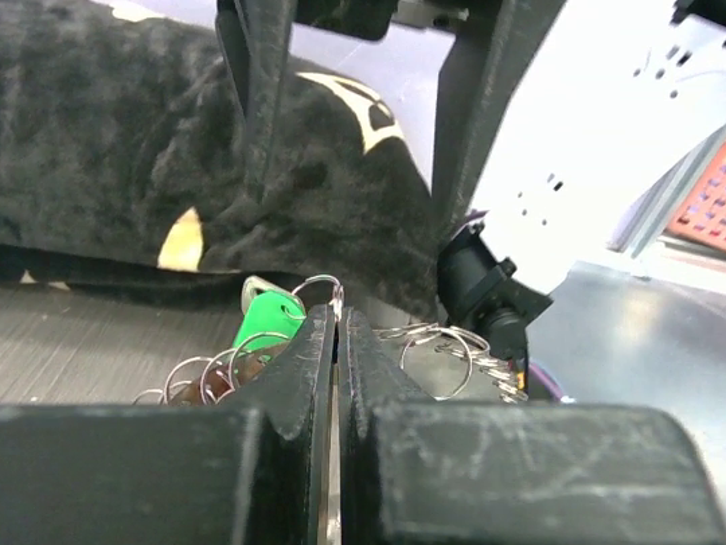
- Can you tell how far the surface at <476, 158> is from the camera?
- 14.9 cm.
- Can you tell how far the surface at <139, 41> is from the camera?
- 42.2 cm.
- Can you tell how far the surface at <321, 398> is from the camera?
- 8.6 cm.
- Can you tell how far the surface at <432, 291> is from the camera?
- 40.2 cm.
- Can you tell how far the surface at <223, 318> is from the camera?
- 49.9 cm.
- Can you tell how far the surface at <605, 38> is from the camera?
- 59.8 cm.
